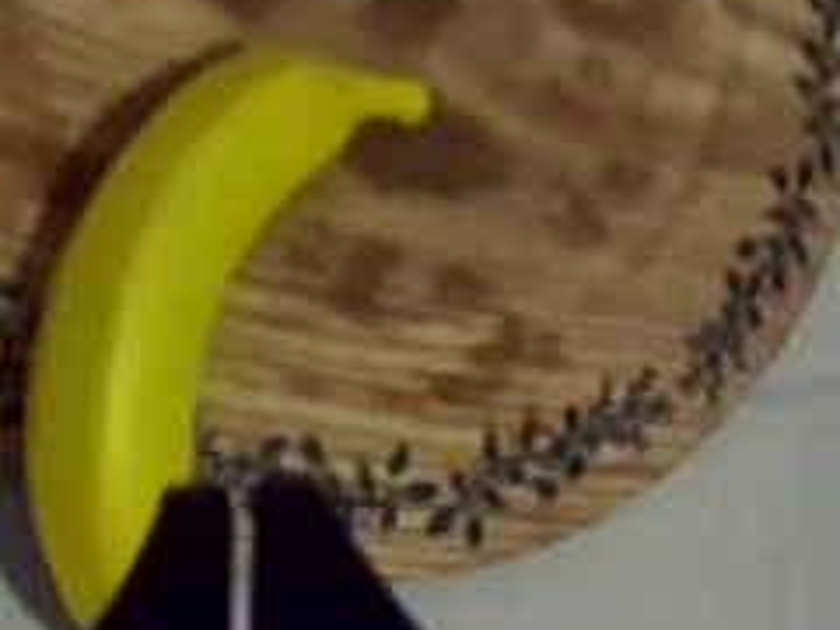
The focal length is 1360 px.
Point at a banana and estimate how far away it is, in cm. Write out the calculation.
Location: (253, 124)
Edges: (31, 503), (322, 58)
Apparent size = sqrt((322 - 31)^2 + (503 - 58)^2) = 532 px
Real size ≈ 12.1 cm
Distance from the camera = focal length * real size / apparent size = 1360 * 12.1 / 532 = 30.9 cm
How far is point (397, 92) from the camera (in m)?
0.334
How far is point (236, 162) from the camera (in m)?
0.291
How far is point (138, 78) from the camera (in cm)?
32.3
